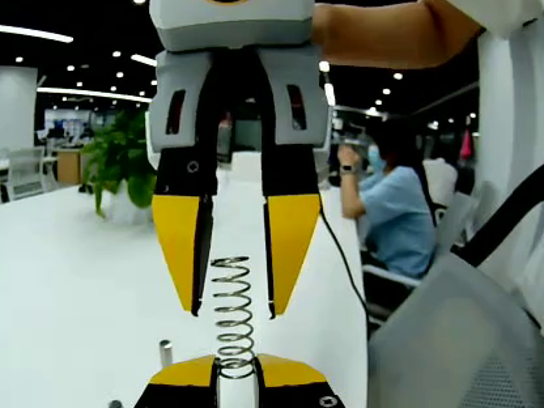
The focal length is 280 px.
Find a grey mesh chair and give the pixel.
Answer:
(481, 391)

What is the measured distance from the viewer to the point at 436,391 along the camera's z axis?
0.189 meters

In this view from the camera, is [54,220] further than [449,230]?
No

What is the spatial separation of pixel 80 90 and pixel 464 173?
6.895m

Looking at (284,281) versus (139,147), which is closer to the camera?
(284,281)

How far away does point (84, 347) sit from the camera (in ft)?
0.777

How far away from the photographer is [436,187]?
7.306 feet

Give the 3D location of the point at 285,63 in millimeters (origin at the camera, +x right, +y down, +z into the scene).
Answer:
(9, -70, 127)

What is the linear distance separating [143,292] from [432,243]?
1.138 metres

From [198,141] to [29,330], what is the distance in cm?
34.6

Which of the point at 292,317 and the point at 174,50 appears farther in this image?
the point at 292,317

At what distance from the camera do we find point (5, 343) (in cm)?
18.4

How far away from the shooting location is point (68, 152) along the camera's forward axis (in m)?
3.522

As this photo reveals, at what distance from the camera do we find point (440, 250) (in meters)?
1.059

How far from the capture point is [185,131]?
117mm

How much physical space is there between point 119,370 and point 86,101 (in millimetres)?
6636

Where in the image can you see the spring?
(241, 310)

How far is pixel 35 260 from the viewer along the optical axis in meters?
0.383

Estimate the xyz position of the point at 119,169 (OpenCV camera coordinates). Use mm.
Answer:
(-356, -89, 582)
